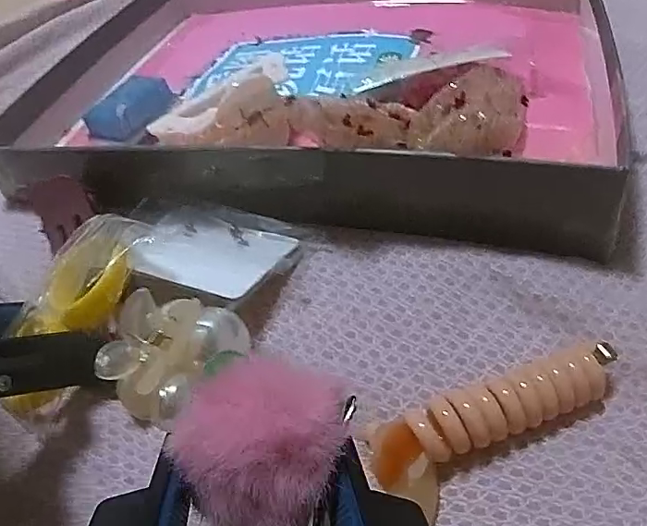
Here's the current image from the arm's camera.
[request] What's the straight distance from the surface at (518,311) over to the surface at (279,345)? No need to be exact. Write numbers in words.
[reply] Eight centimetres
[request] Estimate how far from the lens the surface at (553,61) is. No need to be exact. Write numbers in words.
[reply] Twenty-eight centimetres
[request] What's nearer the camera in this picture, the surface at (355,513) or the surface at (279,345)?
[reply] The surface at (355,513)
[request] Work out how far the surface at (341,67) is from the camera's viewpoint. No need to be exact. Write numbers in words.
[reply] Twenty-nine centimetres
[request] Find the real distance, not the image one, between the surface at (341,67) and the surface at (404,376). No need to be exact. Write numbers in words.
[reply] Nineteen centimetres
[request] Which of the surface at (102,167) or the surface at (404,376) is the shorter distance from the camera?
[reply] The surface at (404,376)
[request] How far into the scene is the surface at (518,311), counting from the camera? No need to be exact. Write numbers in words.
[reply] Seventeen centimetres
